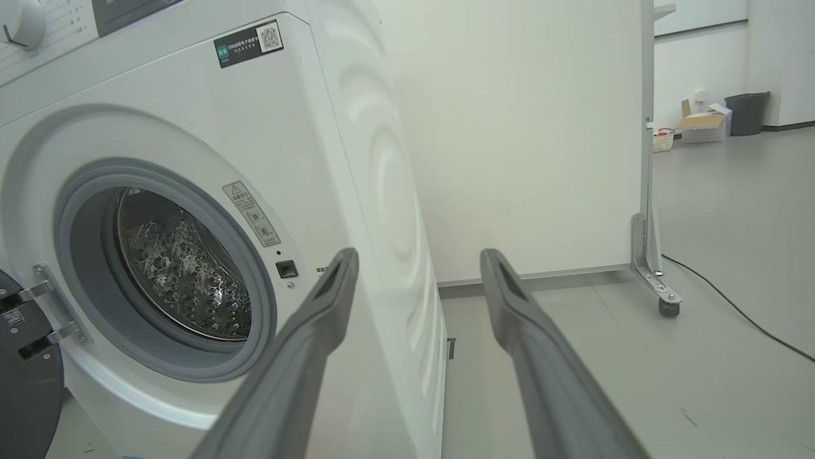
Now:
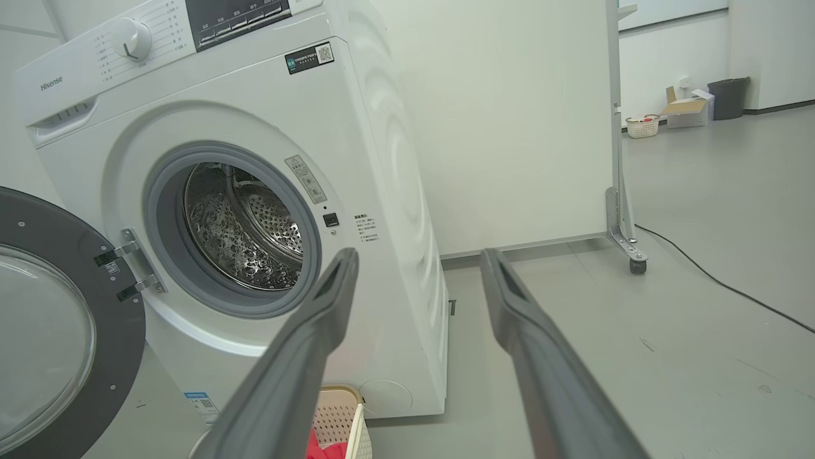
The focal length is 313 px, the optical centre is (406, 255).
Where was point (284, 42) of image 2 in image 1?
[214, 21]
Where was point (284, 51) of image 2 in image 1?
[214, 34]
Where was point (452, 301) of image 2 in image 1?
[451, 339]
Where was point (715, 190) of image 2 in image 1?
[746, 216]
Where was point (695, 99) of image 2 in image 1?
[712, 114]
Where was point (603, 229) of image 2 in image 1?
[627, 261]
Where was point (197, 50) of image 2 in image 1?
[100, 34]
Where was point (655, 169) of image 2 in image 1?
[675, 188]
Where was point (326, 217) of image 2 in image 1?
[280, 265]
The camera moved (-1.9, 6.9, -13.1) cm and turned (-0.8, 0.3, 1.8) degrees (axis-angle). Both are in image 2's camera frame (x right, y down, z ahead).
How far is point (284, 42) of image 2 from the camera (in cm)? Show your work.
Match in image 1: (214, 21)
Lens distortion: too large to triangulate
Depth by eye ~ 38.5 cm
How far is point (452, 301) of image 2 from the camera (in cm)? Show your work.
Match in image 1: (451, 339)
Lens distortion: small
Without the rotation = (451, 339) rotated by (0.8, -0.3, -1.8) degrees = (452, 333)
Disparity in y = 333 - 301 = 32 px
Pixels from centre = 333 - 255 = 78 px
Depth = (focal length * move down - pixels from centre * move ahead) / disparity = (313 * 6.9 - 78 * (-13.1)) / 32 = (2159.7 - (-1021.8)) / 32 = 3181.5 / 32 = 99.4 cm
